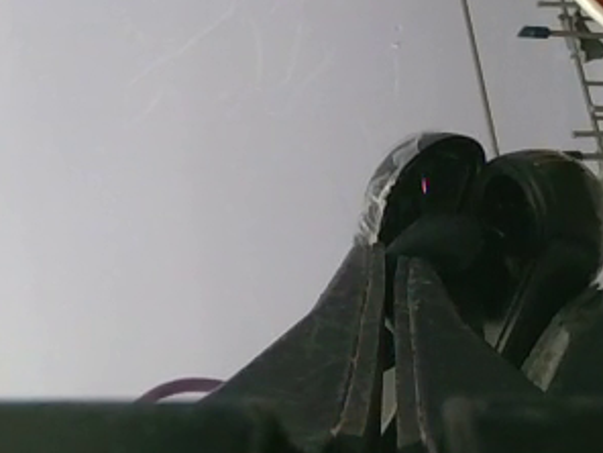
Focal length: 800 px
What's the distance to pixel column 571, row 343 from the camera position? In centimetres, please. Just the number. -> 15.2
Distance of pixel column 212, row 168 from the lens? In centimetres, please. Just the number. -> 67.7
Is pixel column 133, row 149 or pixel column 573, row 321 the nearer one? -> pixel column 573, row 321
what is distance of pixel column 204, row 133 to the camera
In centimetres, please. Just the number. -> 67.3
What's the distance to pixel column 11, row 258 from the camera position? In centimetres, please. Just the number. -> 65.9
